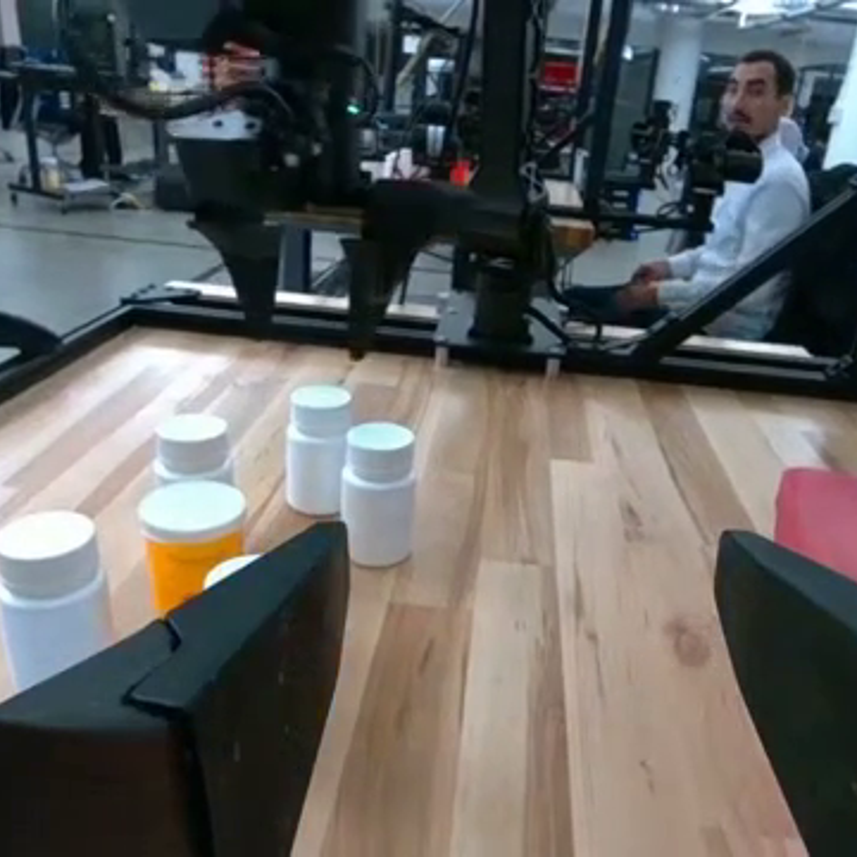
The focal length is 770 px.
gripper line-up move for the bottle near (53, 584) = left: 171 millimetres; down: 98 millimetres
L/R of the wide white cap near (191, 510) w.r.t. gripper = left
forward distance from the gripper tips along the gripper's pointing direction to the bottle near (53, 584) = 157 millimetres
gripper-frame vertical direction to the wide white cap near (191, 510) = down
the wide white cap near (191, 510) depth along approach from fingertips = 206 millimetres
